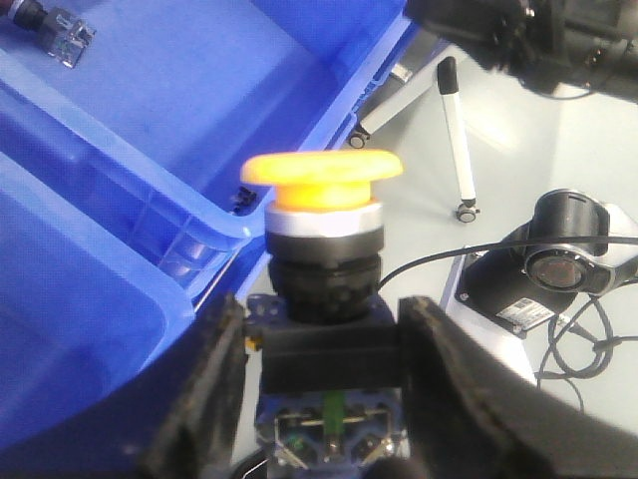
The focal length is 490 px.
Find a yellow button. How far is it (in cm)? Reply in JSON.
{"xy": [311, 180], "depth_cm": 9.8}
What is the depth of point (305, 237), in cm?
10.1
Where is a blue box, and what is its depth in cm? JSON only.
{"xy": [127, 147], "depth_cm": 27.9}
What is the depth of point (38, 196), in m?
0.247
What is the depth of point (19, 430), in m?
0.330
